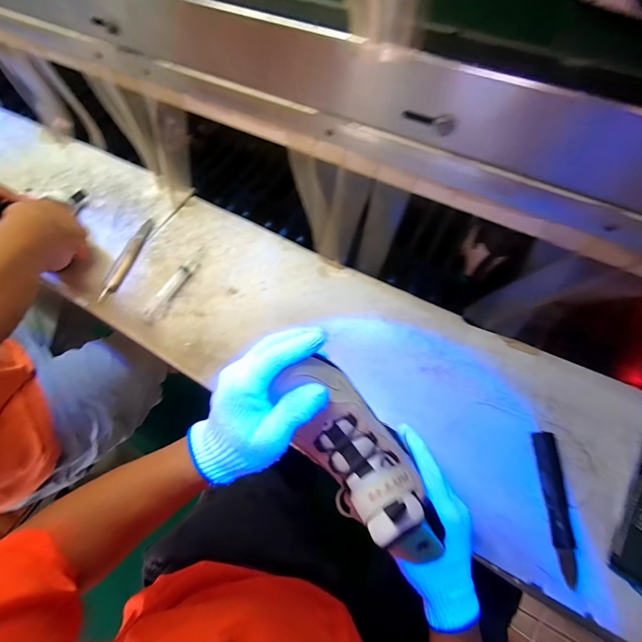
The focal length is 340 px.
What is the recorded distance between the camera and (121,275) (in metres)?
0.602

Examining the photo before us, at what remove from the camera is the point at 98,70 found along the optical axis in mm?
535

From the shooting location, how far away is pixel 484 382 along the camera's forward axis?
501 mm

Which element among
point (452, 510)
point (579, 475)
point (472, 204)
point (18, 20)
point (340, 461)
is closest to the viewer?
point (340, 461)

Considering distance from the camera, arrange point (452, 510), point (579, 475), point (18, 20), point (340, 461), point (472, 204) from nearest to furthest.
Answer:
point (340, 461), point (452, 510), point (472, 204), point (579, 475), point (18, 20)

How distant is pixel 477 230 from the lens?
0.604 metres

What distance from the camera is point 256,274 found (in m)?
0.603

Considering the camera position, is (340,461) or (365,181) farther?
(365,181)

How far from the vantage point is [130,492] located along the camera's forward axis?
32.3 centimetres

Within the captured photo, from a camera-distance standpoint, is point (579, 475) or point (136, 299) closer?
point (579, 475)

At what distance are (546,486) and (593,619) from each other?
0.447 feet

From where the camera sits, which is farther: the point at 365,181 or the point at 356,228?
the point at 356,228

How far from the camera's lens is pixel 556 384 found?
50.6cm

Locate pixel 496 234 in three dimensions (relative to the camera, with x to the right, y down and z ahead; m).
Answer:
(0.276, -0.137, 0.554)

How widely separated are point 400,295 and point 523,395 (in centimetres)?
22.8

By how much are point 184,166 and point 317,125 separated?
32.8cm

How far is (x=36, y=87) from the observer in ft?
2.340

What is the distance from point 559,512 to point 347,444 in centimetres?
30.3

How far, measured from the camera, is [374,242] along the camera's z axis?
53.9 centimetres

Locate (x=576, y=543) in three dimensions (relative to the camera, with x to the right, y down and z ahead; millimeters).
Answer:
(298, 261, 408)

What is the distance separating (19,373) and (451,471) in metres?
0.735

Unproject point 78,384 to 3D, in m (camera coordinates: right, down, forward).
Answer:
(-0.483, 0.126, 0.656)

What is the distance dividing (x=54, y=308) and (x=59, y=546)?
29.07 inches
